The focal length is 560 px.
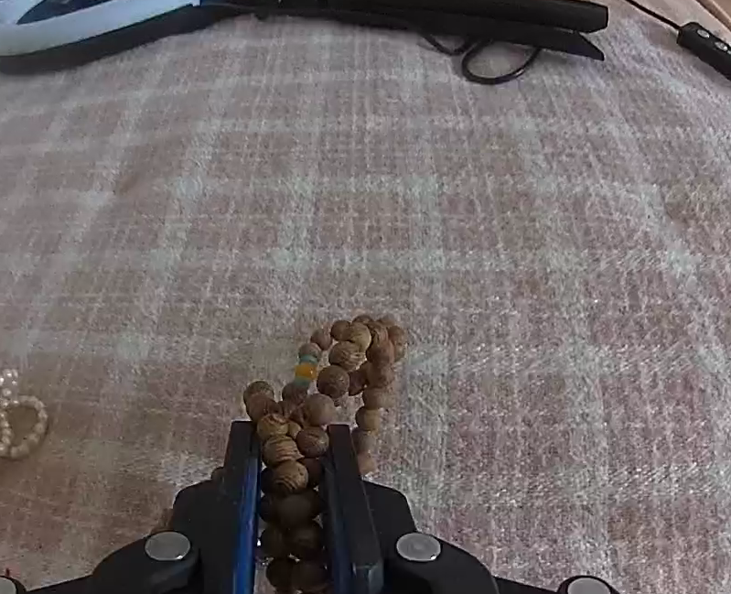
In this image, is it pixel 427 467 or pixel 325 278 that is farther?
pixel 325 278

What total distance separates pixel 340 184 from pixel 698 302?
14.6cm

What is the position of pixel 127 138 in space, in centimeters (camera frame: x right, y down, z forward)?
(-11.7, -8.0, 25.6)

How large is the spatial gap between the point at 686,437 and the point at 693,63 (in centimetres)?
23.9

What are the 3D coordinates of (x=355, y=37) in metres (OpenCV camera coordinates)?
(-0.002, -0.147, 0.297)

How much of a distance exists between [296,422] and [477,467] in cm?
6.1

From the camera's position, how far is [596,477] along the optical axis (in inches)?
5.74

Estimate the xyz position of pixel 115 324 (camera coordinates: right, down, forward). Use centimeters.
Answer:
(-8.8, 1.0, 18.6)

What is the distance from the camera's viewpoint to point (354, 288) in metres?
0.191

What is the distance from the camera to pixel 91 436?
0.527ft

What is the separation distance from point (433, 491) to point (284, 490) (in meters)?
0.058

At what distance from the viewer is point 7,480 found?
15.0cm

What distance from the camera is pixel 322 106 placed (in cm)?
25.7

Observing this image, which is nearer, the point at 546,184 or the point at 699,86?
the point at 546,184

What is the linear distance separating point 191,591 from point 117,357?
0.423 feet

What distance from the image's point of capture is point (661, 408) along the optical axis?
0.156 meters

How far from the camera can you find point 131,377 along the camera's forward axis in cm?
17.3

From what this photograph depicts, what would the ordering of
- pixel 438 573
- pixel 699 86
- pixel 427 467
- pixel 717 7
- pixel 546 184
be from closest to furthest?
pixel 438 573
pixel 427 467
pixel 546 184
pixel 699 86
pixel 717 7

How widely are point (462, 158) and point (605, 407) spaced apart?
4.71 inches

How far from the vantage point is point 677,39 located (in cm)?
28.7

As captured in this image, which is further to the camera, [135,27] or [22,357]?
[135,27]

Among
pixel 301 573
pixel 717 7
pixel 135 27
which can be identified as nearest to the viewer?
pixel 301 573

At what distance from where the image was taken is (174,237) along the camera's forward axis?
211mm
